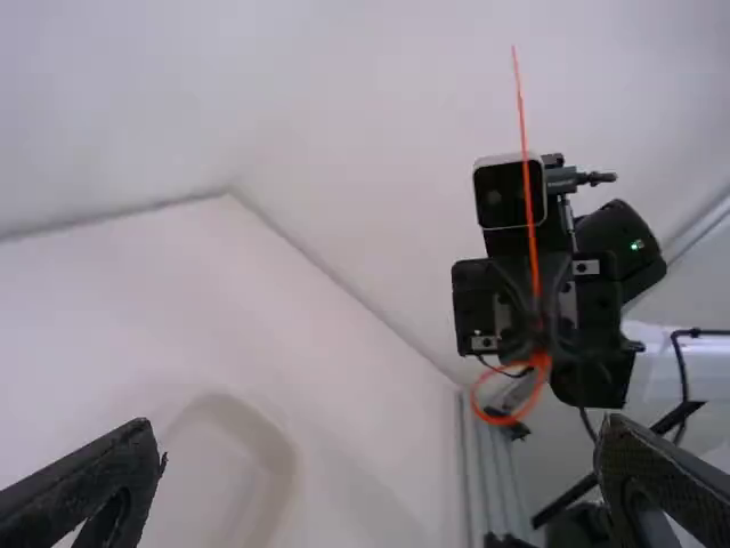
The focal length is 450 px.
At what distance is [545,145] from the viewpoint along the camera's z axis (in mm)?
870

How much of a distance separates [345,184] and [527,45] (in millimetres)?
441

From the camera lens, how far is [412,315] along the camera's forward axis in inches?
39.64

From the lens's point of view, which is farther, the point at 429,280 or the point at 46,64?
the point at 429,280

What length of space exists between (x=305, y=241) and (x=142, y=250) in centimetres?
41.7

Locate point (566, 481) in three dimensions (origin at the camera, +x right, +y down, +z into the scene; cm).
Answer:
(38.8, 41.1, 89.5)

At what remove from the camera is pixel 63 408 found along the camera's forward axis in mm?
385

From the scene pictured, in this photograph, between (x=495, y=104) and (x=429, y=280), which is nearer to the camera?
(x=495, y=104)

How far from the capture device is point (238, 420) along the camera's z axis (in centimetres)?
47.6

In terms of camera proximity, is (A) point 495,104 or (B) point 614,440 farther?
(A) point 495,104

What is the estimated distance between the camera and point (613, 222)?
343mm

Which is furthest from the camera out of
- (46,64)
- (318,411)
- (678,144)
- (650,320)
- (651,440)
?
(650,320)

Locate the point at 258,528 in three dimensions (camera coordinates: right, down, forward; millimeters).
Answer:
(-109, 234, 415)

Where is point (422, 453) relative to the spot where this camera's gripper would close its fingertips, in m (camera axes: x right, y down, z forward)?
(0.076, 0.248, 0.619)

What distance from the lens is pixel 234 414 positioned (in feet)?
1.555

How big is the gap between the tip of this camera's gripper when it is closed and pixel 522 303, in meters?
0.151

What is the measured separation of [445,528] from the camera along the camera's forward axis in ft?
1.997

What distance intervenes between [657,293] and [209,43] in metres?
0.912

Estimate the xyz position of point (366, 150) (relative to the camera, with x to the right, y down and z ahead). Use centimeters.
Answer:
(-1.7, -26.7, 92.8)

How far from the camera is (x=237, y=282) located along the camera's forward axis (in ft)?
2.406

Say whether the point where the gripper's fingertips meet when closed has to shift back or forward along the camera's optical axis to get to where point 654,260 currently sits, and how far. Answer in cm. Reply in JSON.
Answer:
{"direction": "forward", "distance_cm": 25.0}

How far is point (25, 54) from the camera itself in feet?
1.221

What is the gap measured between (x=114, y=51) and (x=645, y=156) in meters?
0.878

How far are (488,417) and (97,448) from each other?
85.2 cm

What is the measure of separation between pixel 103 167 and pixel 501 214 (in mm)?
520

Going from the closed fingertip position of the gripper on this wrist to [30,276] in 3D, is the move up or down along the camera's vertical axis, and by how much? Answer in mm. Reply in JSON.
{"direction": "up", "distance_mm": 36}

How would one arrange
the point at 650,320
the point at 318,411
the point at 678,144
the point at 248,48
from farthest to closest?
the point at 650,320 → the point at 678,144 → the point at 248,48 → the point at 318,411
